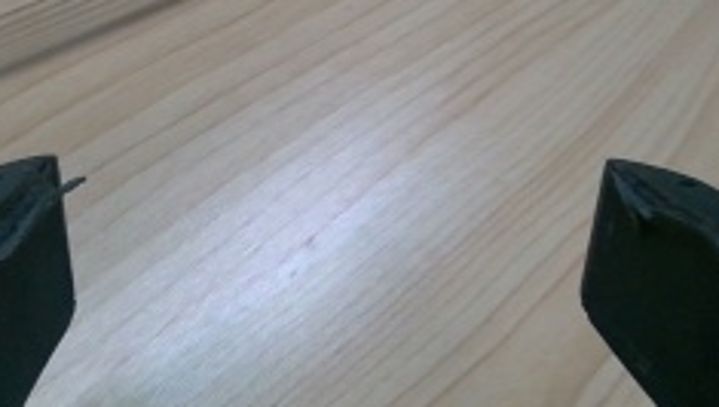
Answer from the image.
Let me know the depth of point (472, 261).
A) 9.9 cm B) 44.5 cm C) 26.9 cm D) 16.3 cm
D
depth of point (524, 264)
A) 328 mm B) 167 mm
B
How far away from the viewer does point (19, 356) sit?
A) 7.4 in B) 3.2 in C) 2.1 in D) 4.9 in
B
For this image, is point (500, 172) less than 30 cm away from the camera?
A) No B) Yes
B
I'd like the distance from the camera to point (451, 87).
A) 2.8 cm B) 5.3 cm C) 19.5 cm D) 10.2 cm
C
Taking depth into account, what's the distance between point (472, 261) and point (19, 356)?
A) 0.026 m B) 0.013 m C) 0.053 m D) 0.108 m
D
